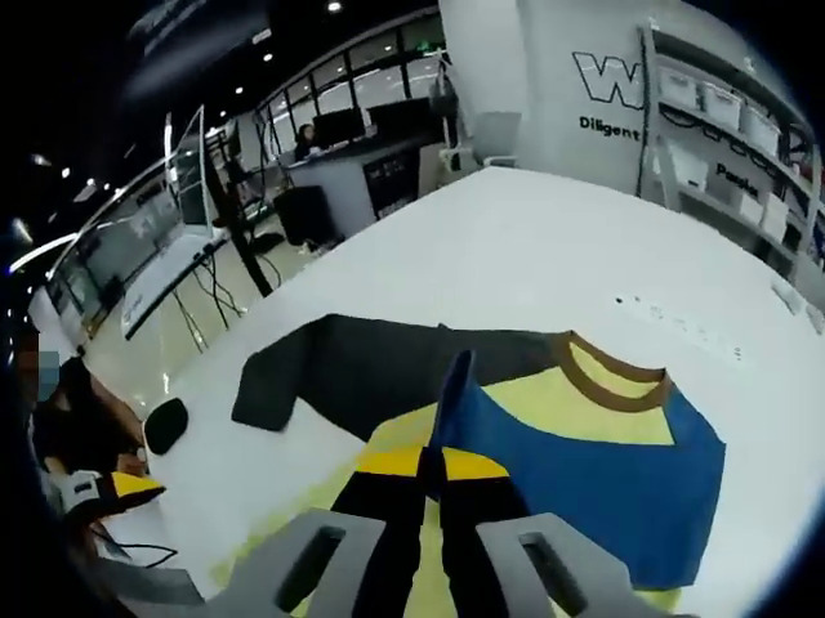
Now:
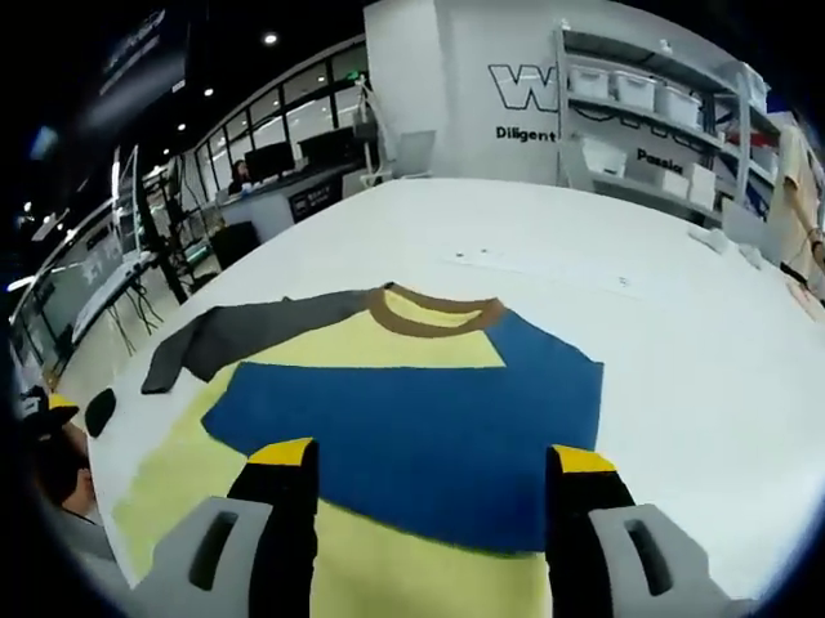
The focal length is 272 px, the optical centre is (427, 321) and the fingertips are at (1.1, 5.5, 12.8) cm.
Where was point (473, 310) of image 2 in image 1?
[651, 381]
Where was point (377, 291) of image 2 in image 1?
[560, 341]
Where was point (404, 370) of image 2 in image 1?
[603, 445]
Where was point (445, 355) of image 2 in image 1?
[632, 431]
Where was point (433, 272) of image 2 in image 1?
[600, 319]
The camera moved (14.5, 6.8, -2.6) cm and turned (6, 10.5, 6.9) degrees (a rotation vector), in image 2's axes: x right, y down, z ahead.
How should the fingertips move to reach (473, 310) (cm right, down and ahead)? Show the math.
Match in image 1: (651, 381)
Lens distortion: too large to triangulate
Depth by eye: about 25.9 cm
Right of the camera = (x - centre x) * depth / focal length = (473 - 427) * 25.9 / 272 = 4.4 cm
Down from the camera = (y - centre y) * depth / focal length = (310 - 321) * 25.9 / 272 = -1.0 cm
From the fingertips = (right, down, depth) - fingertips = (4.4, -1.0, 25.9) - (1.1, 5.5, 12.8) = (3.3, -6.5, 13.1) cm
If I closed now, would that point be between the fingertips? no
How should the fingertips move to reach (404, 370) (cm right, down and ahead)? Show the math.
Match in image 1: (603, 445)
Lens distortion: too large to triangulate
Depth by eye: about 21.0 cm
Right of the camera = (x - centre x) * depth / focal length = (404 - 427) * 21.0 / 272 = -1.8 cm
Down from the camera = (y - centre y) * depth / focal length = (370 - 321) * 21.0 / 272 = 3.8 cm
From the fingertips = (right, down, depth) - fingertips = (-1.8, 3.8, 21.0) - (1.1, 5.5, 12.8) = (-2.9, -1.7, 8.2) cm
If I closed now, would that point be between the fingertips? no
